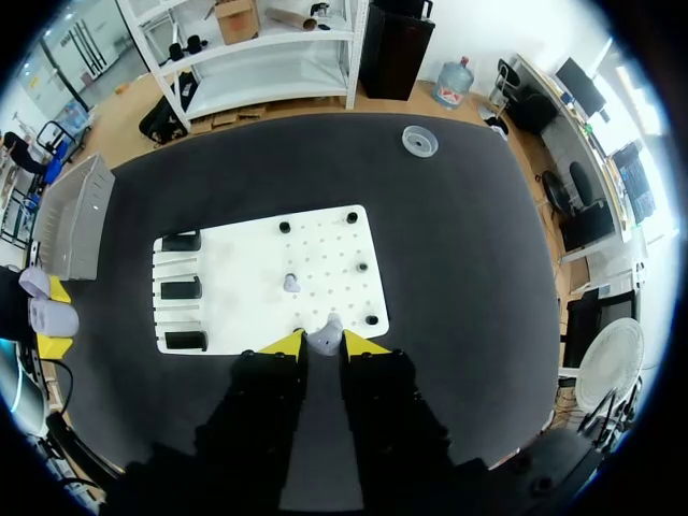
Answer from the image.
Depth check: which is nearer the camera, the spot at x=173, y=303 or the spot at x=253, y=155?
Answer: The closer one is the spot at x=173, y=303.
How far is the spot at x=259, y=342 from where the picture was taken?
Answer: That's 9.1 inches.
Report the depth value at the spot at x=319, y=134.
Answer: Roughly 12.6 inches from the viewpoint.
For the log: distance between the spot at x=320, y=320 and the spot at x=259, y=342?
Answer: Roughly 2.9 inches in a straight line.
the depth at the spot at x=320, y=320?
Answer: 9.6 inches from the camera.
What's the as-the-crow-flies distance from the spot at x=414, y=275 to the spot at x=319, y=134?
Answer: That's roughly 9.7 inches.
